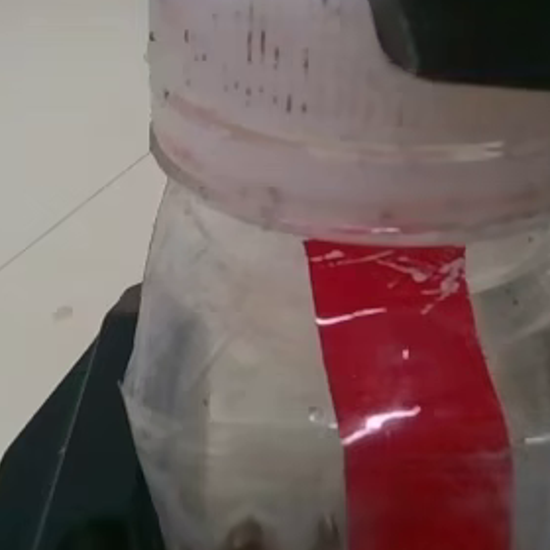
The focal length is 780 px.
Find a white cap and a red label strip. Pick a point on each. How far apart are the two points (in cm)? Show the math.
White cap: pixel (287, 120), depth ≈ 5.7 cm
Red label strip: pixel (423, 433), depth ≈ 5.5 cm
Difference across the image ≈ 2.4 cm
Depth difference = 5.7 - 5.5 = 0.2 cm
Total distance = sqrt(difference across the image^2 + depth difference^2) = sqrt(2.4^2 + 0.2^2) = 2.4 cm
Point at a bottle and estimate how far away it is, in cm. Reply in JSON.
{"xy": [466, 511], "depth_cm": 5.6}
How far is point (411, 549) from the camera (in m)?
0.057
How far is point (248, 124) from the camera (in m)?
0.058
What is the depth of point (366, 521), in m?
0.057
